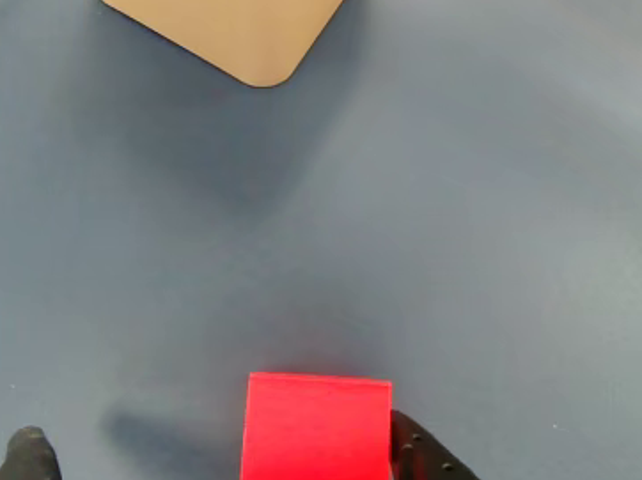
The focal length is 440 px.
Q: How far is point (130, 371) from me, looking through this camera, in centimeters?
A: About 13.4 cm.
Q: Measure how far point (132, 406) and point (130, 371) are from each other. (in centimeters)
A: roughly 1.1 cm
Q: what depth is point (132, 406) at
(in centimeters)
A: The camera is 13.1 cm from point (132, 406).
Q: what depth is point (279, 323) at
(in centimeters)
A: It's 14.1 cm away.
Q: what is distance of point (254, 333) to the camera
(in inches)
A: Maybe 5.5 in.
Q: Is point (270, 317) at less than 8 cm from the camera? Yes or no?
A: no
